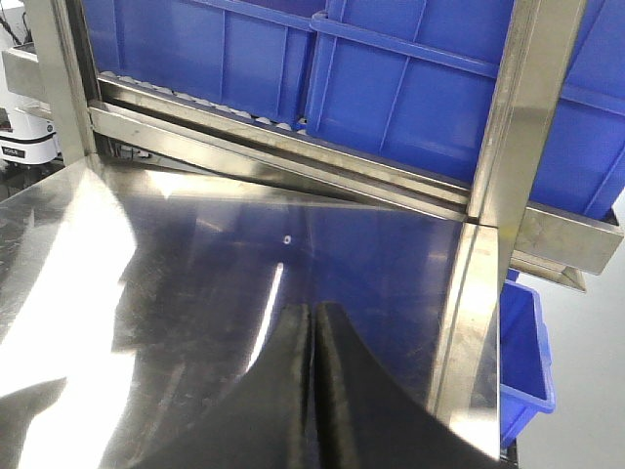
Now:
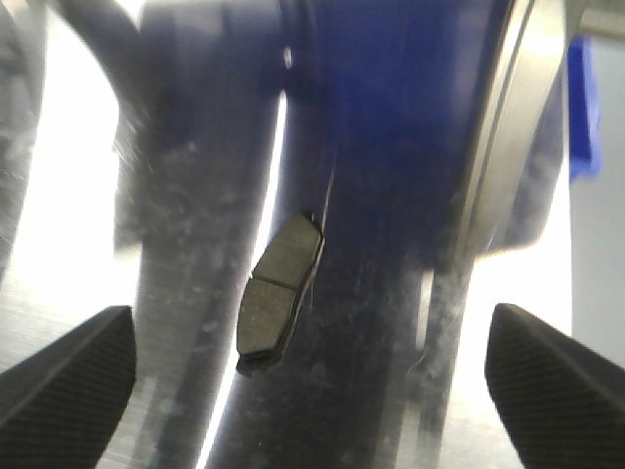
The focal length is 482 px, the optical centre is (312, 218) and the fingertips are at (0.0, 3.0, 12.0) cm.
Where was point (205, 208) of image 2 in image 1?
[208, 335]
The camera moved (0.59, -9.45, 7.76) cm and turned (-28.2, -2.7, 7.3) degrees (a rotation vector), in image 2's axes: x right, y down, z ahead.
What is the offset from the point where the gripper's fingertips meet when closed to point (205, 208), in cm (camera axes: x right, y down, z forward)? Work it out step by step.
In image 1: (208, 335)
Lens distortion: small
Without the rotation = (208, 335) rotated by (28.2, 2.7, -7.3) degrees = (232, 104)
Parallax in y = 104 − 208 = -104 px
Pixels from centre = 104 − 218 = -114 px
Depth = (focal length × move down − pixels from centre × move ahead) / parallax = (482 × (-9.45) − (-114) × 7.76) / (-104) = (-4554.9 − (-884.64)) / (-104) = -3670.26 / (-104) = 35.3 cm
Right of the camera = (x − centre x) × depth / focal length = (205 − 312) × 35.3 / 482 = -7.8 cm
Down from the camera = (y − centre y) × depth / focal length = (208 − 218) × 35.3 / 482 = -0.7 cm
From the fingertips = (right, down, depth) − fingertips = (-7.8, -0.7, 35.3) − (0.0, 3.0, 12.0) = (-7.8, -3.7, 23.3) cm
If I closed now, would that point be between the fingertips? no
